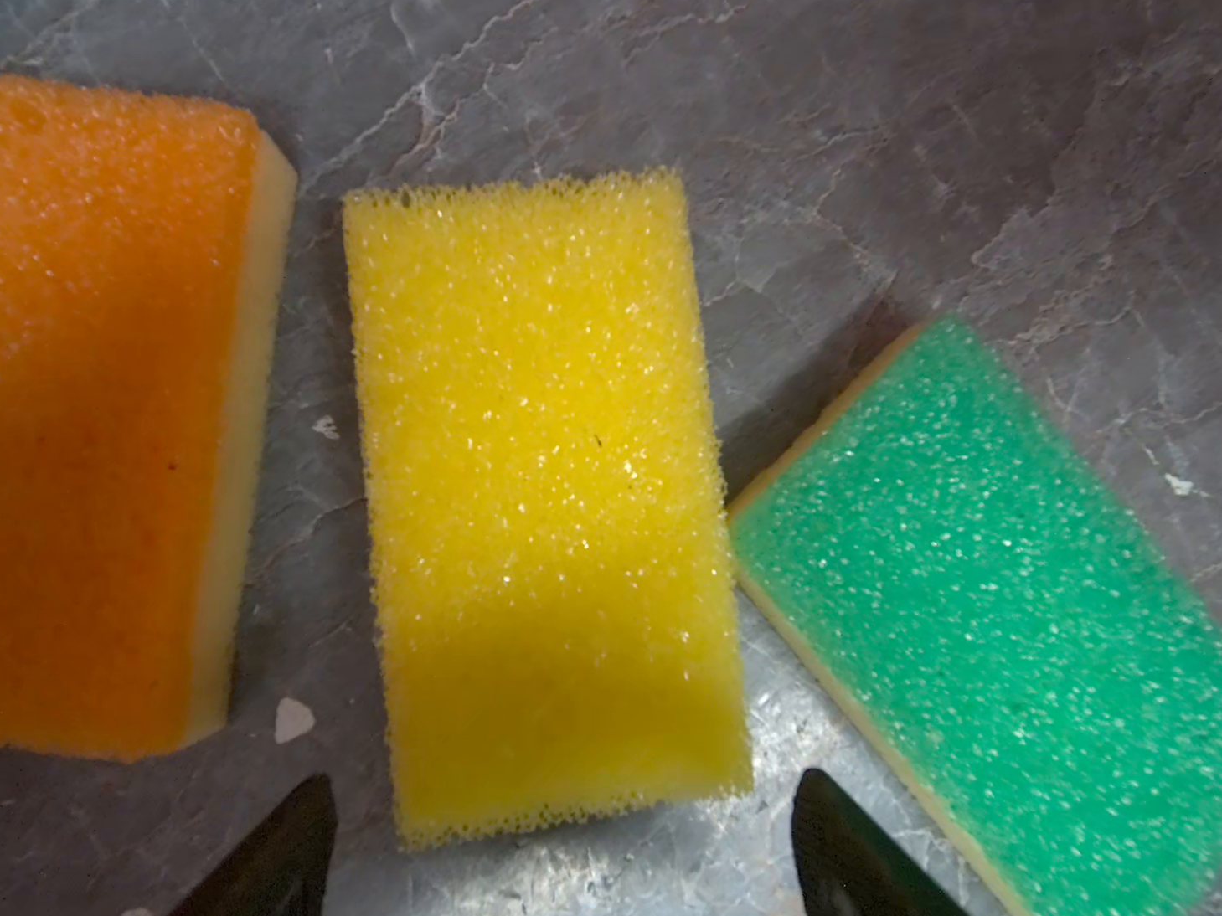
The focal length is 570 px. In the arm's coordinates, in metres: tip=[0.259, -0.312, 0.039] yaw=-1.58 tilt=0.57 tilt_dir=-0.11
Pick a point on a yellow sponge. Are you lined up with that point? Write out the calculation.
Yellow sponge: at (549, 506)
Going straight down, the gripper lands at: (554, 783)
Offset right in the image ~ -0.001 m
Offset up in the image ~ 0.047 m
Image right, in the arm's axes = (cos(yaw), sin(yaw)) = (cos(-1.58), sin(-1.58)) = (-0.009, -1.000)
Image up, in the arm's axes = (-sin(yaw), cos(yaw)) = (1.000, -0.009)
Move = offset right * image right + offset up * image up = -0.001 * (-0.009, -1.000) + 0.047 * (1.000, -0.009) = (0.047, 0.001) m
Target = tip + move = (0.259, -0.312) + (0.047, 0.001) = (0.306, -0.311) m
Distance to move = sqrt(0.047**2 + 0.001**2) = 0.047 m
Lined up (within 0.02 m)? 0.047 >= 0.02, so no
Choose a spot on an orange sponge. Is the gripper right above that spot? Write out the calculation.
Orange sponge: at (26, 419)
Going straight down, the gripper lands at: (554, 783)
Offset right in the image ~ -0.097 m
Offset up in the image ~ 0.062 m
Image right, in the arm's axes = (cos(yaw), sin(yaw)) = (cos(-1.58), sin(-1.58)) = (-0.009, -1.000)
Image up, in the arm's axes = (-sin(yaw), cos(yaw)) = (1.000, -0.009)
Move = offset right * image right + offset up * image up = -0.097 * (-0.009, -1.000) + 0.062 * (1.000, -0.009) = (0.063, 0.096) m
Target = tip + move = (0.259, -0.312) + (0.063, 0.096) = (0.322, -0.216) m
Distance to move = sqrt(0.063**2 + 0.096**2) = 0.115 m
Lined up (within 0.02 m)? 0.115 >= 0.02, so no
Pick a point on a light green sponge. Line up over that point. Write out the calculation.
Light green sponge: at (1018, 627)
Going straight down, the gripper lands at: (554, 783)
Offset right in the image ~ 0.094 m
Offset up in the image ~ 0.025 m
Image right, in the arm's axes = (cos(yaw), sin(yaw)) = (cos(-1.58), sin(-1.58)) = (-0.009, -1.000)
Image up, in the arm's axes = (-sin(yaw), cos(yaw)) = (1.000, -0.009)
Move = offset right * image right + offset up * image up = 0.094 * (-0.009, -1.000) + 0.025 * (1.000, -0.009) = (0.024, -0.094) m
Target = tip + move = (0.259, -0.312) + (0.024, -0.094) = (0.283, -0.406) m
Distance to move = sqrt(0.024**2 + (-0.094)**2) = 0.097 m
Lined up to begin with (within 0.02 m)? 0.097 >= 0.02, so no
